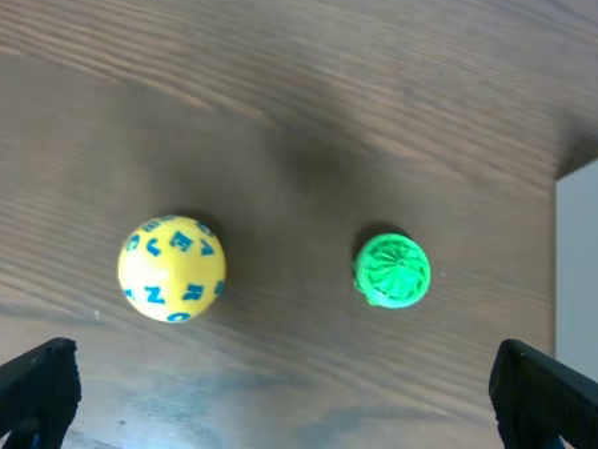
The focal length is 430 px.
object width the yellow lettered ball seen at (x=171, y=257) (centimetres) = 6.3
